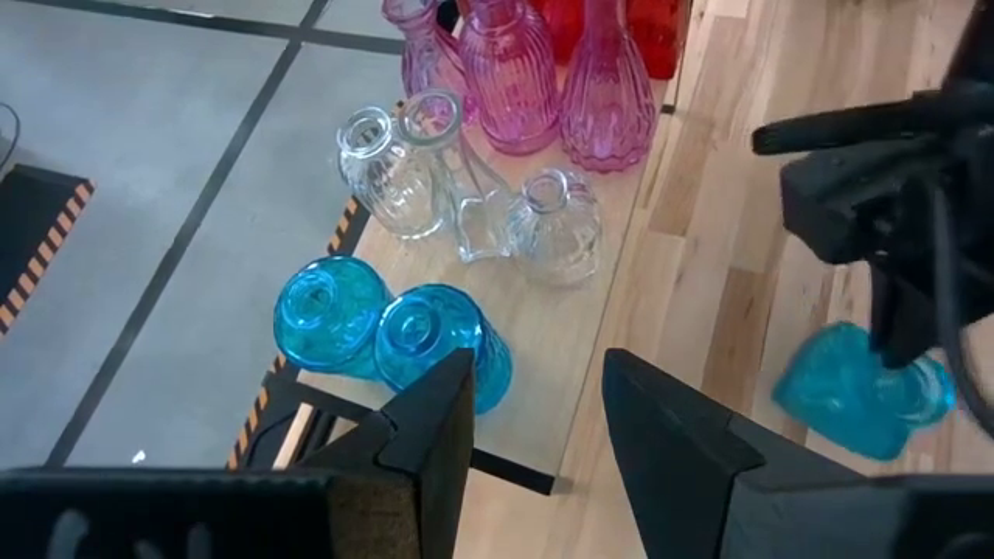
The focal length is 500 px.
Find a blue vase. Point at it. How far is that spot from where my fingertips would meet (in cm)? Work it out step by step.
Where the fingertips would meet: pixel (547, 371), depth ≈ 11.0 cm
Blue vase: pixel (333, 302), depth ≈ 27.7 cm
Ahead = object depth - fingertip depth = 27.7 - 11.0 = 16.7 cm
Right of the fingertips ≈ -10.2 cm
Down from the fingertips ≈ -0.9 cm
Distance = √(ahead² + right² + down²) = √(16.7² + (-10.2)² + (-0.9)²) = 19.6 cm
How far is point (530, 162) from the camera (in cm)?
38.8
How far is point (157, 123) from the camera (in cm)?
200.0
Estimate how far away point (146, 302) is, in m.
1.670
